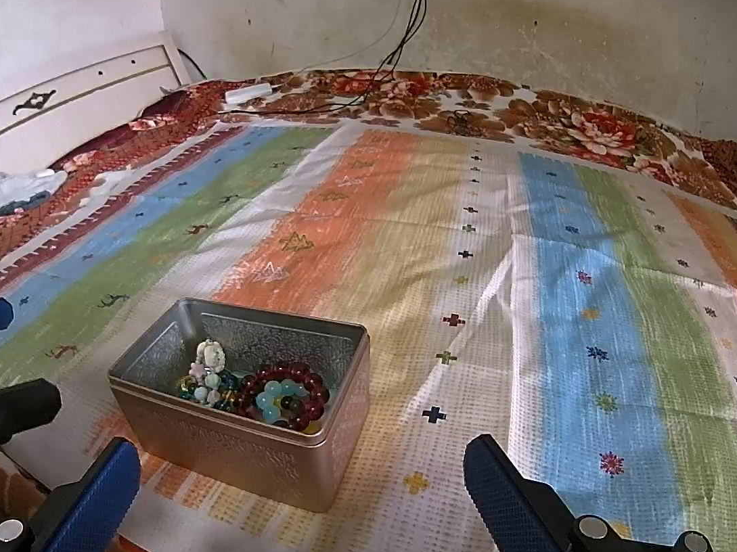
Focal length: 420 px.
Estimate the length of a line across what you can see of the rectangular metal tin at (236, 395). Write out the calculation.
Actual span ≈ 11.4 cm
Opposite edges: (210, 477), (265, 310)
Span in pixels = √((265 − 210)² + (477 − 310)²) = 176 px
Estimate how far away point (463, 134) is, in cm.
79.3
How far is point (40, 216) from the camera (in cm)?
64.2
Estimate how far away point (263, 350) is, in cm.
29.6
